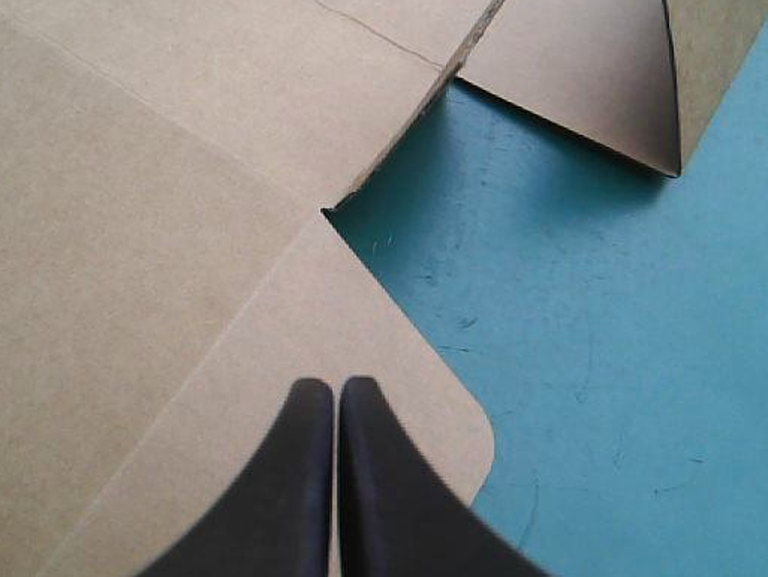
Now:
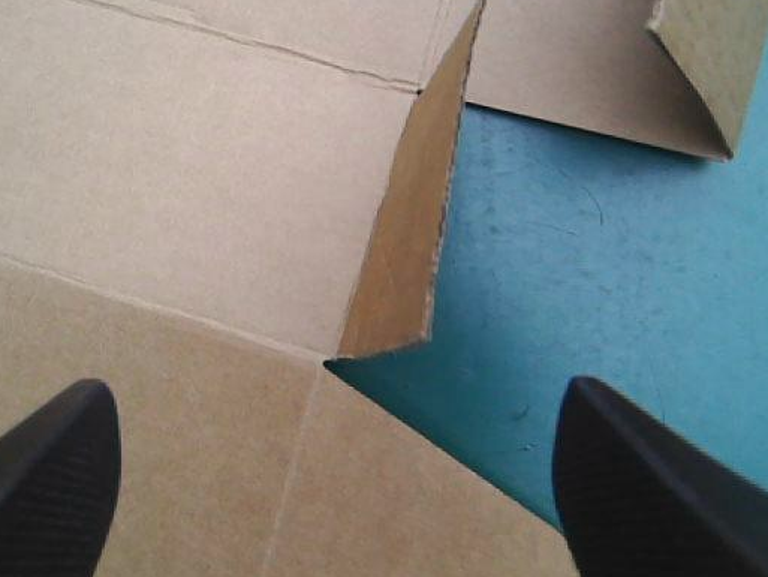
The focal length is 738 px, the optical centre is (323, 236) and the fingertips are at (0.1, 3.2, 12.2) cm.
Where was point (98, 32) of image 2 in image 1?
out of view
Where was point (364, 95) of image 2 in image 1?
[410, 65]
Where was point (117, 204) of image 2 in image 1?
[192, 63]
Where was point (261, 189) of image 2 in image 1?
[310, 91]
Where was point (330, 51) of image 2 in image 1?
[392, 33]
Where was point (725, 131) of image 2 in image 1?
[683, 129]
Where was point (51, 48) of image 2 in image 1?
out of view
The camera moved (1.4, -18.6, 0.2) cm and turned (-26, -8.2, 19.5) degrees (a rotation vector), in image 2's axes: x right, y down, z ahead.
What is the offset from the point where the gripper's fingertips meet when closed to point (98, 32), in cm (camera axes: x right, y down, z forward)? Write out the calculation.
Match in image 1: out of view, so can't triangulate
Depth ≈ 28.1 cm
Right of the camera = (x − centre x) × depth ÷ focal length = (98 − 323) × 28.1 ÷ 738 = -8.6 cm
Down from the camera = (y − centre y) × depth ÷ focal length = (32 − 236) × 28.1 ÷ 738 = -7.8 cm
From the fingertips = (right, down, depth) − fingertips = (-8.6, -7.8, 28.1) − (0.1, 3.2, 12.2) = (-8.7, -11.0, 15.9) cm
Between the fingers? no
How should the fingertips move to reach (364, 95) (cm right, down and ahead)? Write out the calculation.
Match in image 1: (410, 65)
Lens distortion: small
Corrected for the turn = (410, 65) rotated by (26, 8.2, -19.5) degrees = (408, -416)
Parallax in y = -416 − 95 = -511 px
Pixels from centre = -416 − 236 = -652 px
Depth = (focal length × move down − pixels from centre × move ahead) ÷ parallax = (738 × (-18.6) − (-652) × 0.2) ÷ (-511) = (-13726.8 − (-130.4)) ÷ (-511) = -13596.4 ÷ (-511) = 26.6 cm
Right of the camera = (x − centre x) × depth ÷ focal length = (364 − 323) × 26.6 ÷ 738 = 1.5 cm
Down from the camera = (y − centre y) × depth ÷ focal length = (95 − 236) × 26.6 ÷ 738 = -5.1 cm
From the fingertips = (right, down, depth) − fingertips = (1.5, -5.1, 26.6) − (0.1, 3.2, 12.2) = (1.4, -8.3, 14.4) cm
Between the fingers? no
